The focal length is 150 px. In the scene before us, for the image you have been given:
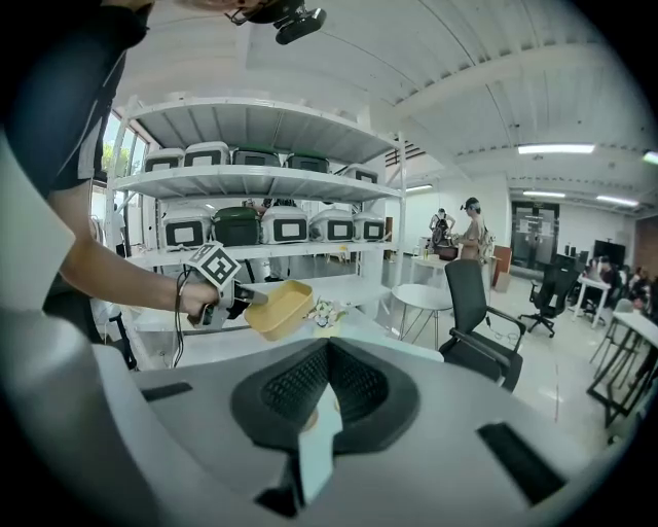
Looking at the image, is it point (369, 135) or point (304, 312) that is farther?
point (369, 135)

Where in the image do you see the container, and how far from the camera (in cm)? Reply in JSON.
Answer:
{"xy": [280, 308], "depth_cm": 37.4}

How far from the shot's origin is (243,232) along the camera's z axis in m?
0.873

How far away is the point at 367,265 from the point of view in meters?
1.709

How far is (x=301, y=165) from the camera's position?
89.1 cm

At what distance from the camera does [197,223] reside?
0.719m

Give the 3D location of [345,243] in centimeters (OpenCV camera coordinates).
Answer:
(12.9, -12.8, 111.0)

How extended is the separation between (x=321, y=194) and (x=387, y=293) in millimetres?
1012

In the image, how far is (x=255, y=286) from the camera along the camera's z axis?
1.257 meters

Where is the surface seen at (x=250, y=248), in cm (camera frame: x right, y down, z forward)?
(-40.3, -6.5, 75.4)

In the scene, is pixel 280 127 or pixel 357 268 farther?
pixel 357 268

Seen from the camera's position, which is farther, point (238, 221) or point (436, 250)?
point (436, 250)

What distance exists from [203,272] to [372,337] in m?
0.676

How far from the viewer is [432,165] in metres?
2.959

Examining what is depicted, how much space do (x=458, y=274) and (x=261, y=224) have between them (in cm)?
122.1

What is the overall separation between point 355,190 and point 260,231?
0.733m

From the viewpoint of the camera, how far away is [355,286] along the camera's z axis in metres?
1.383

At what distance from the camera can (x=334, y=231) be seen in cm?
110.3
